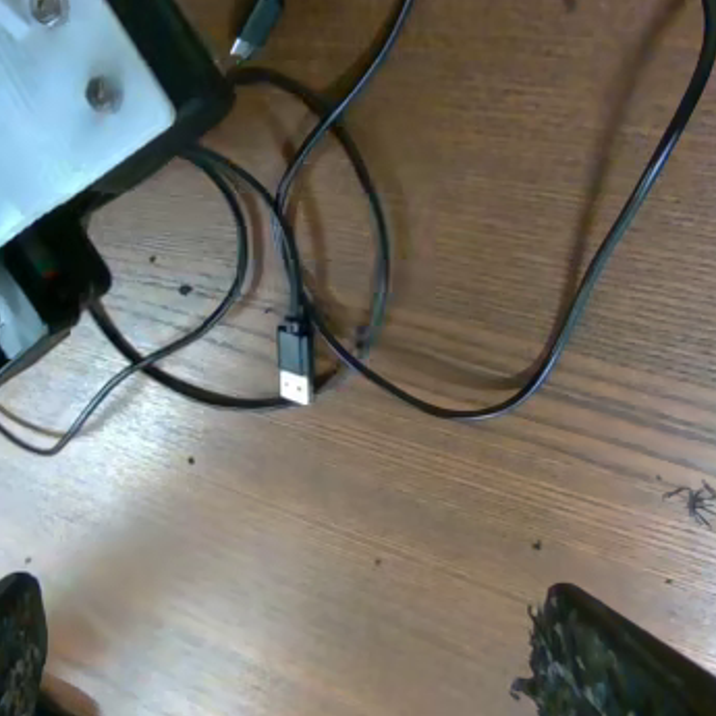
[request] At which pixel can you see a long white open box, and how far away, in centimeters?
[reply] I don't see any long white open box in this image.
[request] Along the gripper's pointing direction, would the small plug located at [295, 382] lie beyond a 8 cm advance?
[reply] Yes.
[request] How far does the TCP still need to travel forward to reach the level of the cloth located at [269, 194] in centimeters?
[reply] I can't find the cloth in this picture.
